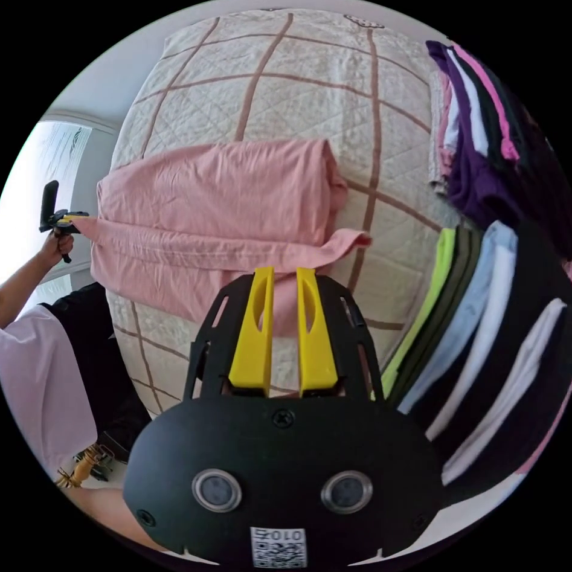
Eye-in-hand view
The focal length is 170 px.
Q1. please estimate depth for pixel x=236, y=196
Answer in centimetres.
A1. approx. 18.0 centimeters

Q2. Report the depth value at pixel x=240, y=183. Answer in centimetres.
A2. approx. 17.1 centimeters

Q3. Quick one: pixel x=248, y=224 or pixel x=397, y=324, which is farther out from the camera?
A3. pixel x=397, y=324

Q4. How far off is pixel x=240, y=217 from whoever took this picture (centimetres)?
A4. approx. 19.1 centimeters

Q5. Pixel x=161, y=211 or pixel x=250, y=357, which one's closer?
A5. pixel x=250, y=357

Q6. Pixel x=397, y=324 from pixel x=248, y=224, distance (centimetres)?
A6. approx. 27.4 centimeters

